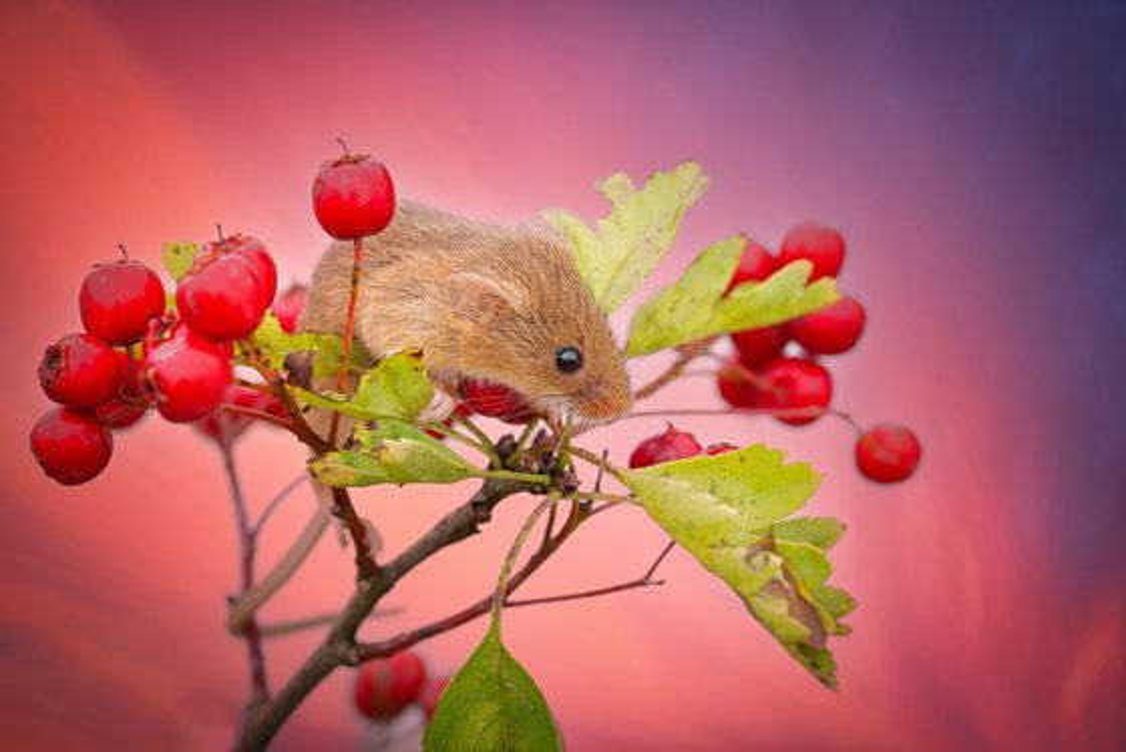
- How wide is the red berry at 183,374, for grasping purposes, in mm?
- 11 millimetres
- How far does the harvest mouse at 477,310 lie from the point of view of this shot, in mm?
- 260 millimetres
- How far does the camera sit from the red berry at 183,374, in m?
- 0.185 metres
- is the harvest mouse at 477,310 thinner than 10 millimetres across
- No
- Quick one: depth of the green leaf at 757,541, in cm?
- 18.8 centimetres
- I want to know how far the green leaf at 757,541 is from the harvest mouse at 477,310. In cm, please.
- 8.6 centimetres
